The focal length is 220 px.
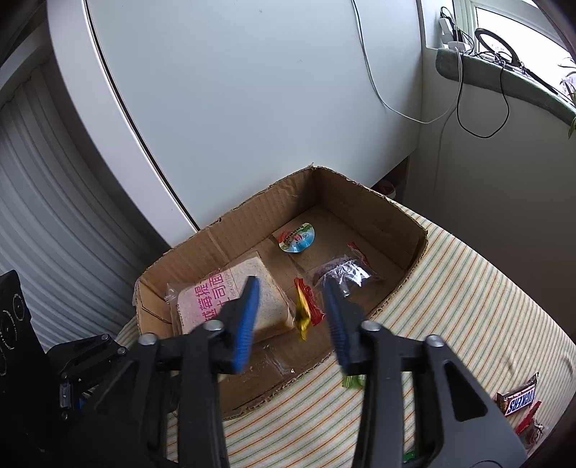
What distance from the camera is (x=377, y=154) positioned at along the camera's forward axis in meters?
0.444

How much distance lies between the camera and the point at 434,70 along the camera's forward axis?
357mm

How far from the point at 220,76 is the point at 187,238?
192 mm

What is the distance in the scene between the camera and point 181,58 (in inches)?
5.79

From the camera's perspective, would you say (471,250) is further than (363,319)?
Yes

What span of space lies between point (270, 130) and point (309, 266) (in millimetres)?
172

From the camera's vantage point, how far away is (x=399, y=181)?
0.669 metres

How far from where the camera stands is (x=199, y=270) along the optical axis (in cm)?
24.6

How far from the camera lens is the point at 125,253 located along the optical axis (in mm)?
336

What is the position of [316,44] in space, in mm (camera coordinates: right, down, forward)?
(37, -244, 220)

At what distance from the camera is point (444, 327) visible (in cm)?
16.0

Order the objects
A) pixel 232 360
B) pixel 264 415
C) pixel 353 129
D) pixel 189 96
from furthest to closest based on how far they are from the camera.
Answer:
pixel 353 129 > pixel 189 96 > pixel 264 415 > pixel 232 360

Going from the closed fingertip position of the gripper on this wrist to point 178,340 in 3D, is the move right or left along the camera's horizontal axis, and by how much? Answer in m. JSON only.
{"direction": "left", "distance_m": 0.042}

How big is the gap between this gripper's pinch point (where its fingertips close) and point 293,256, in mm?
122

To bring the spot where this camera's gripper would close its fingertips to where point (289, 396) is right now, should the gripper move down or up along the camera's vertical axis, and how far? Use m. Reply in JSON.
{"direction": "down", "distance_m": 0.113}

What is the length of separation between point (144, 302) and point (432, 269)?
31.2 centimetres

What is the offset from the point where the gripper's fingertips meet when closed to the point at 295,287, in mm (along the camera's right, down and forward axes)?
(5, 26, 97)

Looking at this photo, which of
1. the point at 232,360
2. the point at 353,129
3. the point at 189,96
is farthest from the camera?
the point at 353,129

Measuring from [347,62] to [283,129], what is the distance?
0.160 meters

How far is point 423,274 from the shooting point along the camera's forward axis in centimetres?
20.4

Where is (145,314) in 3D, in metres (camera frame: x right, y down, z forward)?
(-0.147, 0.089, 0.180)

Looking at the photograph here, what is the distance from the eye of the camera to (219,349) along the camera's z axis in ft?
0.219

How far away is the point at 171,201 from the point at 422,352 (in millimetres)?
249

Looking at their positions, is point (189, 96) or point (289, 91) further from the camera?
point (289, 91)

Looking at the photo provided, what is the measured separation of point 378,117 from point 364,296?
352 millimetres

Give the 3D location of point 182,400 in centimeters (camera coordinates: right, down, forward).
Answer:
(-2.8, 4.6, 4.1)

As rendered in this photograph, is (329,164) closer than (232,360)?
No
